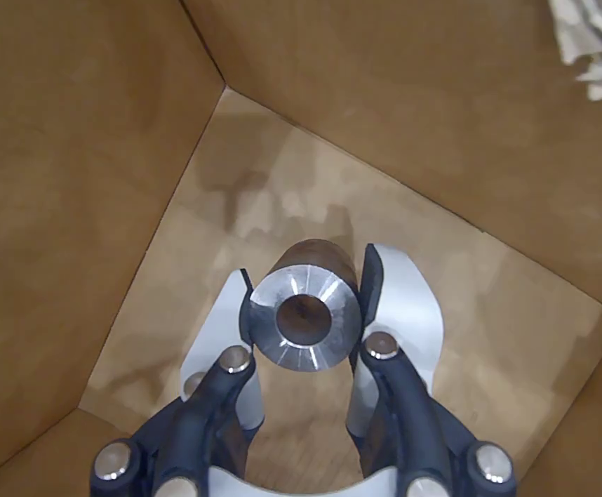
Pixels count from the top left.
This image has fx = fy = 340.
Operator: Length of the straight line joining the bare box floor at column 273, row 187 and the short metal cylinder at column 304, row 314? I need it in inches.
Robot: 4.4 in
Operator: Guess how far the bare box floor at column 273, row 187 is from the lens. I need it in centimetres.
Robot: 20.3 cm
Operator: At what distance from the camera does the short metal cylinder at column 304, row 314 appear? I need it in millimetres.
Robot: 107 mm
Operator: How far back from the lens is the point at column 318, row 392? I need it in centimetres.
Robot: 21.1 cm
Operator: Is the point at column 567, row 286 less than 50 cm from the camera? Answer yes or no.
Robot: yes
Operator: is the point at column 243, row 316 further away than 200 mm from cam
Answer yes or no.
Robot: no
